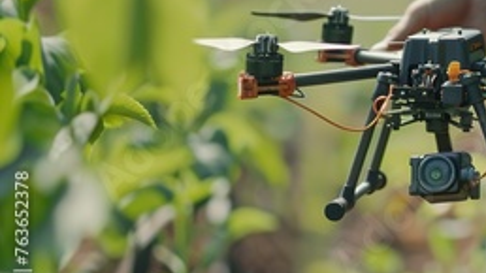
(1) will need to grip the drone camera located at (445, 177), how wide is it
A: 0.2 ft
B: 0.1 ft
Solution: A
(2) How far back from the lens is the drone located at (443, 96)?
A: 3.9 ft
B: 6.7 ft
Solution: B
